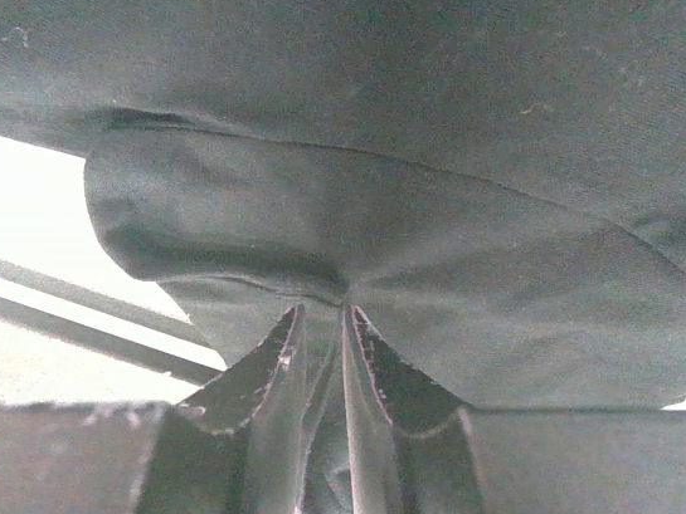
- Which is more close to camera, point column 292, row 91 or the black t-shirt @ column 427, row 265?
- Point column 292, row 91 is nearer the lens.
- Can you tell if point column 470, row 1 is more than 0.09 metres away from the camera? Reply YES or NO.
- YES.
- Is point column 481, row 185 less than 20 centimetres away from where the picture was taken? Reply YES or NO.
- YES.
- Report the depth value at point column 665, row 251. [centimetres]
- Maybe 14.4 centimetres.
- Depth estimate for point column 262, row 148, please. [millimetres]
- Roughly 142 millimetres.
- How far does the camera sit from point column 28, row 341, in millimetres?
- 214 millimetres from the camera.
